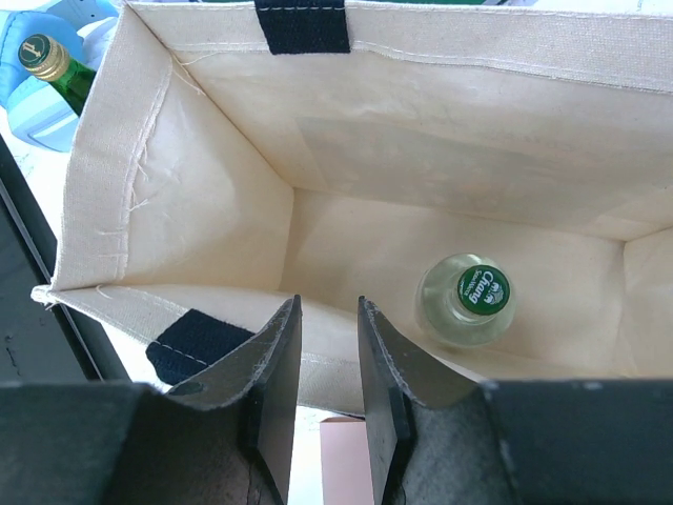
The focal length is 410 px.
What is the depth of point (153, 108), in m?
0.203
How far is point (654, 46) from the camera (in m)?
0.164
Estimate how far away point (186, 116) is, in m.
0.223
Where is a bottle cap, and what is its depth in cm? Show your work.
Position in the image: (482, 283)
Edge pixels: (457, 290), (509, 290)
Size in pixels = 509 - 457 = 52 px
Real size ≈ 2.7 cm
Depth = focal length * real size / size in pixels = 410 * 2.7 / 52 = 21.3 cm
